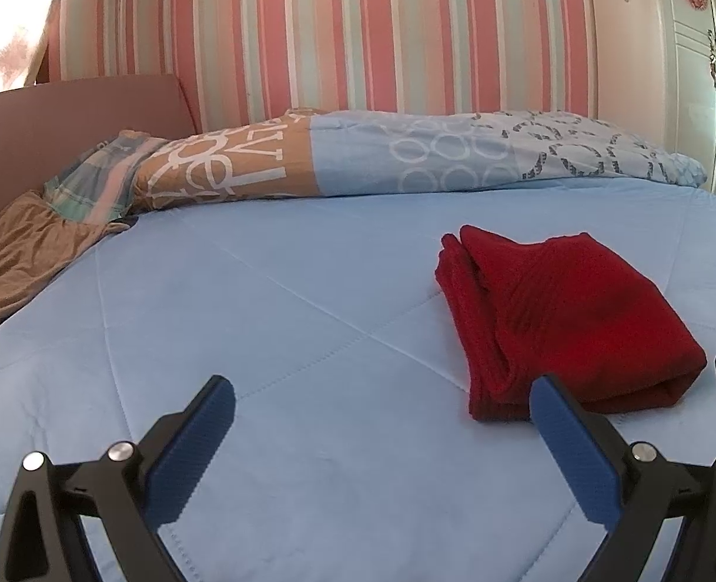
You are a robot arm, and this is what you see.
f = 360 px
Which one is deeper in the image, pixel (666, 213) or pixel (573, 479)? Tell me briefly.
My answer is pixel (666, 213).
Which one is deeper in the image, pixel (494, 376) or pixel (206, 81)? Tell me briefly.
My answer is pixel (206, 81).
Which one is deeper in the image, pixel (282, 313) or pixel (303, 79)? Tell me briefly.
My answer is pixel (303, 79).
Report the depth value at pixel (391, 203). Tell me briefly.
Estimated at 761 mm.
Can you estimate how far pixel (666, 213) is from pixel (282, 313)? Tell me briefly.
Looks like 832 mm.
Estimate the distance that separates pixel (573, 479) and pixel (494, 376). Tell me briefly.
I'd say 165 mm.
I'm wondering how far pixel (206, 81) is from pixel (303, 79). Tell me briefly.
I'd say 537 mm.
